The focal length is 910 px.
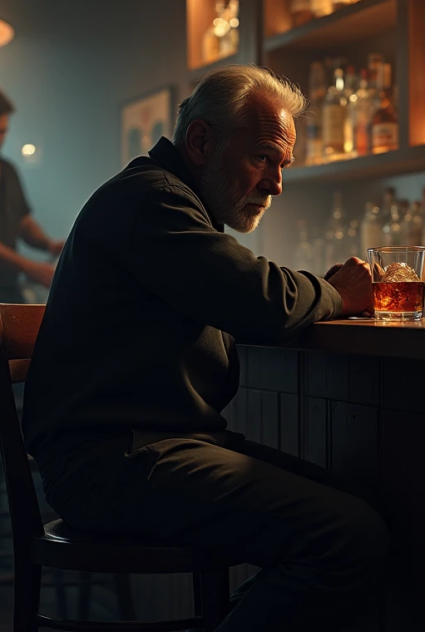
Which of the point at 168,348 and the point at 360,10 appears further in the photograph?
the point at 360,10

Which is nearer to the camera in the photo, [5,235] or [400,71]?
[400,71]

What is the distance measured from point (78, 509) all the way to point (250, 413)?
1.77 ft

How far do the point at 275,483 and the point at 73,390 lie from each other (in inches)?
12.9

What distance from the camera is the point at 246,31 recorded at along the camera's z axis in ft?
10.4

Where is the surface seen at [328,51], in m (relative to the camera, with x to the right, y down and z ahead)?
(0.40, -0.91, 3.10)

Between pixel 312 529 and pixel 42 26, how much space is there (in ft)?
14.7

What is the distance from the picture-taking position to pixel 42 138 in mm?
5177

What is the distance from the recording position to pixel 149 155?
1.55m

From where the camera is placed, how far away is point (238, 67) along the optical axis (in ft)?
4.93

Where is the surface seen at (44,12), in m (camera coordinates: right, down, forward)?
(-0.94, -1.70, 5.05)

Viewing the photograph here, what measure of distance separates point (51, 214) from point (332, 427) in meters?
3.90

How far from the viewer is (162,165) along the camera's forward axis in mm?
1502

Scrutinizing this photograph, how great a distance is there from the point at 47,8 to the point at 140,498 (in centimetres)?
435

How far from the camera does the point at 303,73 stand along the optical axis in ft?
10.3

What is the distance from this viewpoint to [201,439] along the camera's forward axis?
1.33 m

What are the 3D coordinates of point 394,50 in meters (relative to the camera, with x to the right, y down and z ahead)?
(0.58, -0.85, 2.88)

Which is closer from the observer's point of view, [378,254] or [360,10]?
[378,254]

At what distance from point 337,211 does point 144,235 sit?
1.82 m

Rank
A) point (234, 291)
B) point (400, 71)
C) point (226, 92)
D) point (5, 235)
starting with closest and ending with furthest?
point (234, 291), point (226, 92), point (400, 71), point (5, 235)

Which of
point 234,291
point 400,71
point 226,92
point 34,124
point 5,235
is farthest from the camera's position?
point 34,124

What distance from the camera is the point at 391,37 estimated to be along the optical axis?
290cm

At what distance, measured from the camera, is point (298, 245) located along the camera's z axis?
3.23 m
